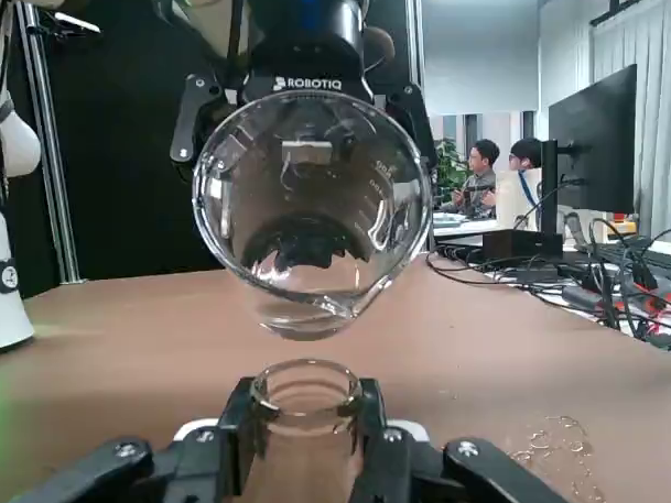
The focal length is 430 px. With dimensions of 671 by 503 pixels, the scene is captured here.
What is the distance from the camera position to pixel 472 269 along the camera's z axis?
113.1 cm

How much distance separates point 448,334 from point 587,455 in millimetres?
313

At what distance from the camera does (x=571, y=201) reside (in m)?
1.19

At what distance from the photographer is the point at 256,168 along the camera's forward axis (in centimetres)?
18.9

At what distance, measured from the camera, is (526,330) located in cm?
64.4

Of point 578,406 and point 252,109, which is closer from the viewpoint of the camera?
point 252,109

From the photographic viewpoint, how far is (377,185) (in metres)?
0.19

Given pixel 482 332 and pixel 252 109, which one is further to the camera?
pixel 482 332

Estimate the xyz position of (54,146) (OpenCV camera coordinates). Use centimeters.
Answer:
(-85.5, -31.8, 128.3)

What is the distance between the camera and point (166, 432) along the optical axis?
0.43 meters

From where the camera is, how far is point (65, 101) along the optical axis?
129.1 cm

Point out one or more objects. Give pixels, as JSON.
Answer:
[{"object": "conical flask", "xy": [307, 407]}, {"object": "clear beaker", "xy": [312, 216]}]

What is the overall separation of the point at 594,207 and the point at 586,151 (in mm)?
151

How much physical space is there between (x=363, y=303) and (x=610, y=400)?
1.311ft

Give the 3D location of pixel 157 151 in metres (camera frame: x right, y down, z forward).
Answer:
(-0.562, -0.316, 1.336)

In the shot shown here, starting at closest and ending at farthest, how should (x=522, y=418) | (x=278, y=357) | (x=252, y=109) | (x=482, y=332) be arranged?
1. (x=252, y=109)
2. (x=522, y=418)
3. (x=278, y=357)
4. (x=482, y=332)

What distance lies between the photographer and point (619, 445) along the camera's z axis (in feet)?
1.17

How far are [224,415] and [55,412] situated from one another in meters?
0.48
